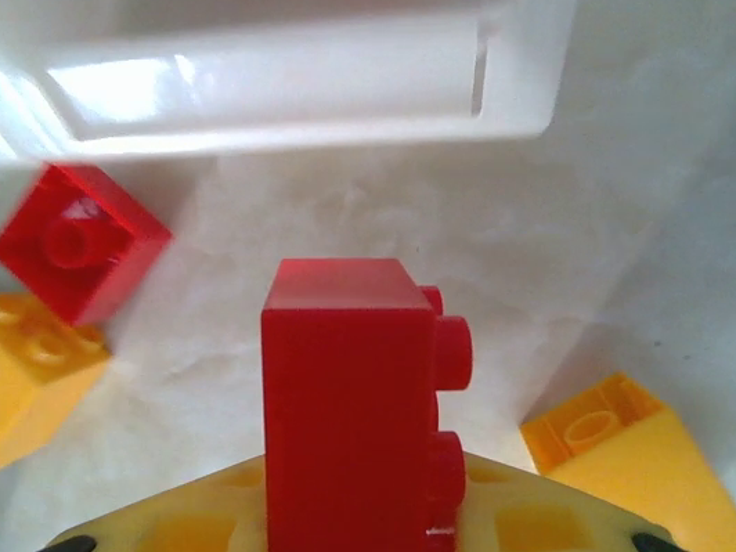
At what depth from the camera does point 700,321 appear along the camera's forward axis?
0.144m

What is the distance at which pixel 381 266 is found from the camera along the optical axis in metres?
0.086

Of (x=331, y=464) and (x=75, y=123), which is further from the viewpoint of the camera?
(x=75, y=123)

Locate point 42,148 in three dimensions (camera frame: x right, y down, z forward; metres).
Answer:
(-0.076, -0.030, 0.124)

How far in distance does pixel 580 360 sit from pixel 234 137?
106mm

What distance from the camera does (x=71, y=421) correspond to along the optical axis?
0.545 ft

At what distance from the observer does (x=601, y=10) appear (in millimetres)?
141

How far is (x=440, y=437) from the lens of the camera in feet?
0.238

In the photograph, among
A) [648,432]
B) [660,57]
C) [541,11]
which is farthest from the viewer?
[660,57]

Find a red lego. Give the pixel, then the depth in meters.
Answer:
[350, 419], 0.062 meters

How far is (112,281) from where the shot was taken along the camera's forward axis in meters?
0.137

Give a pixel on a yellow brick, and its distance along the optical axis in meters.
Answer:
(641, 466), 0.117 meters

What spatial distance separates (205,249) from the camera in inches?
6.18

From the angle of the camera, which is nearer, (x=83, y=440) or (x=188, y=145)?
(x=188, y=145)

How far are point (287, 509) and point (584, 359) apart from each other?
0.109 metres

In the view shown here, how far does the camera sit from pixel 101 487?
0.546ft

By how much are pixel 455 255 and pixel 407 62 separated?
0.191ft

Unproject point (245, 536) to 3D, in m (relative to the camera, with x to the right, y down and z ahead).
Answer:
(-0.015, 0.031, 0.064)

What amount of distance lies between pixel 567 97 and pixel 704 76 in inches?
1.33
